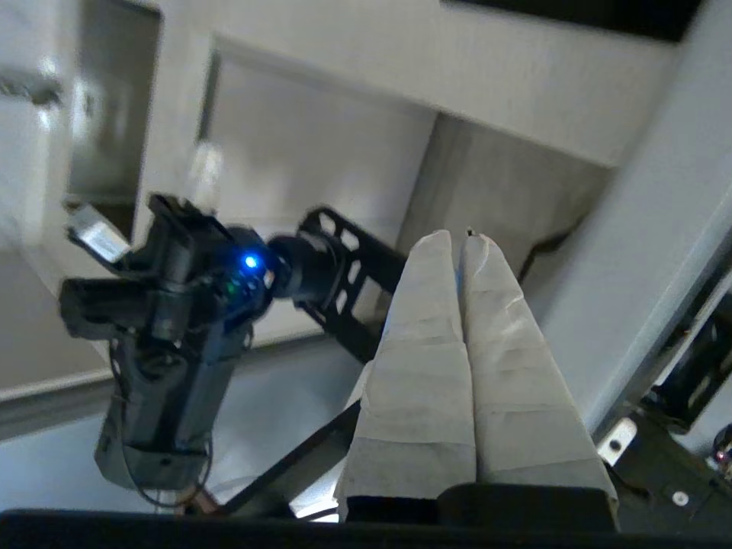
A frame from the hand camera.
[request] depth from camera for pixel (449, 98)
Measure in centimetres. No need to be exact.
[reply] I'd estimate 49 centimetres.
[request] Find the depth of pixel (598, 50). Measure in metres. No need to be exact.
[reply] Estimated at 0.39 metres.
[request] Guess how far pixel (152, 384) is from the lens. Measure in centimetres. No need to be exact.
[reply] About 56 centimetres from the camera.
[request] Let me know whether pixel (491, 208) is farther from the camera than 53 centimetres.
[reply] Yes.
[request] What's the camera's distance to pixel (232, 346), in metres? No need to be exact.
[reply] It's 0.59 metres away.
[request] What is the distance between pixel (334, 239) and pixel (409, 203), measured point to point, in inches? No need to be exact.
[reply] About 29 inches, straight-line.
